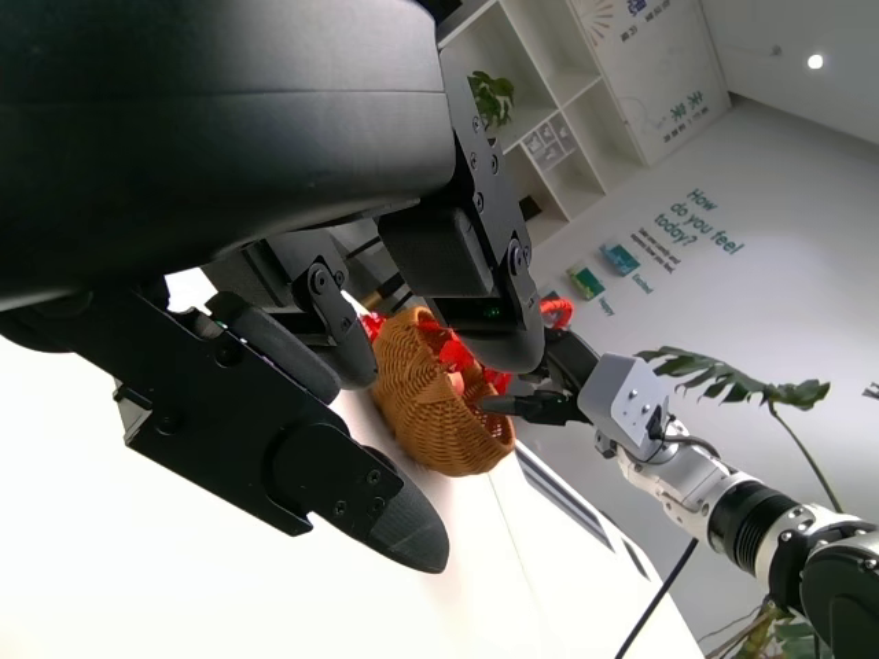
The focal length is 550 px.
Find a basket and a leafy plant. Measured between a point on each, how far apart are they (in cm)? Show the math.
Basket: at (437, 424), depth ≈ 49.4 cm
Leafy plant: at (492, 92), depth ≈ 369.0 cm
Difference across the image ≈ 172.9 cm
Depth difference = 369.0 - 49.4 = 319.6 cm
Straight-line distance = √(difference across the image² + depth difference²) = √(172.9² + 319.6²) = 363.4 cm
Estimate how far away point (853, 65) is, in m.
2.757
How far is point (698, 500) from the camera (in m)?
0.442
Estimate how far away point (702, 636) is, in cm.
226.3
